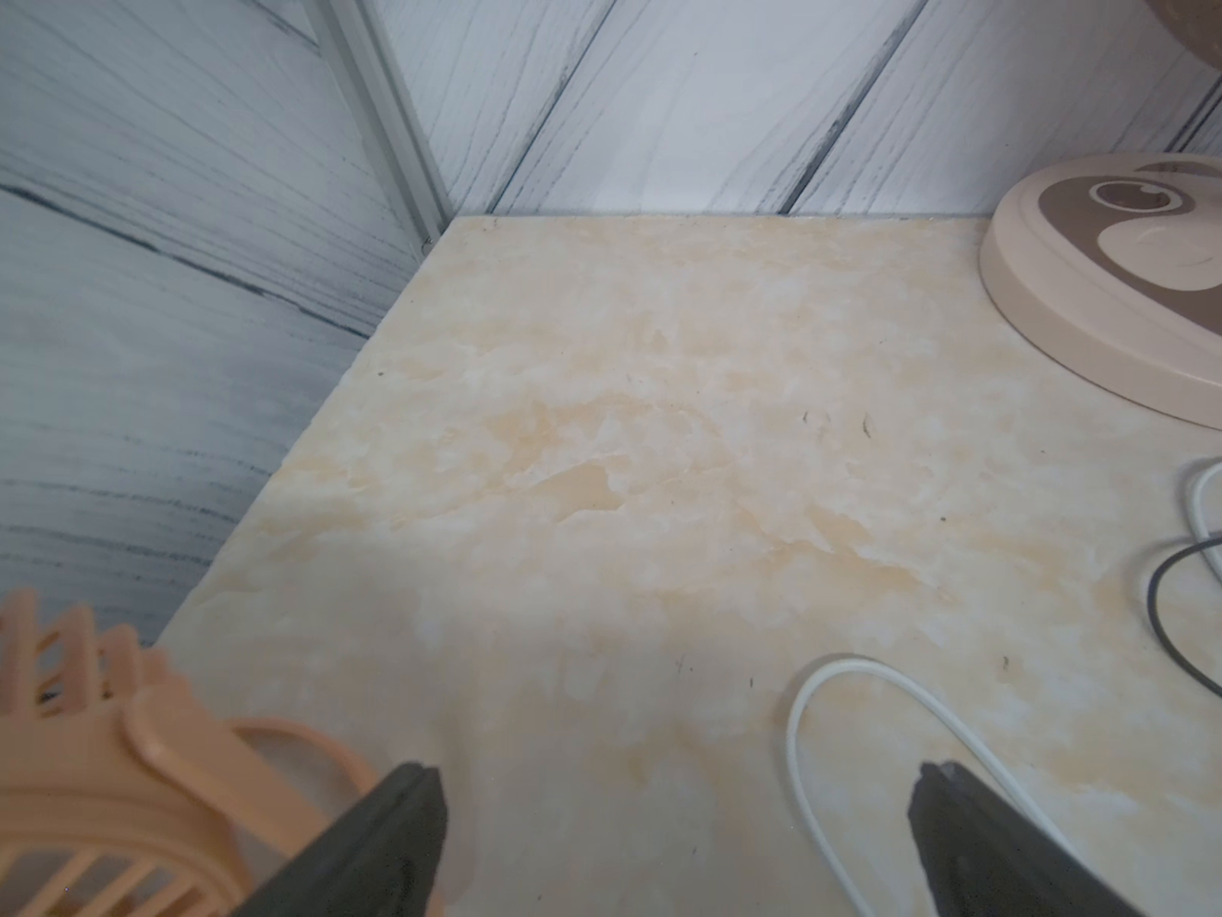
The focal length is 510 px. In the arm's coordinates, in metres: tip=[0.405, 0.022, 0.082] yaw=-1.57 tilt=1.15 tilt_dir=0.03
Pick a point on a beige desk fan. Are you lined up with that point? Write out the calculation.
Beige desk fan: pixel (1187, 275)
Going straight down, the gripper lands at: (664, 813)
Gap right in the picture ~ 0.247 m
Gap up in the picture ~ 0.196 m
Picture right, in the arm's axes = (cos(yaw), sin(yaw)) = (cos(-1.57), sin(-1.57)) = (0.001, -1.000)
Picture up, in the arm's axes = (-sin(yaw), cos(yaw)) = (1.000, 0.001)
Move = gap right * picture right + gap up * picture up = 0.247 * (0.001, -1.000) + 0.196 * (1.000, 0.001) = (0.196, -0.247) m
Target = tip + move = (0.405, 0.022) + (0.196, -0.247) = (0.601, -0.225) m
Distance to move = sqrt(0.196**2 + (-0.247)**2) = 0.315 m
Lined up (within 0.02 m)? 0.315 >= 0.02, so no
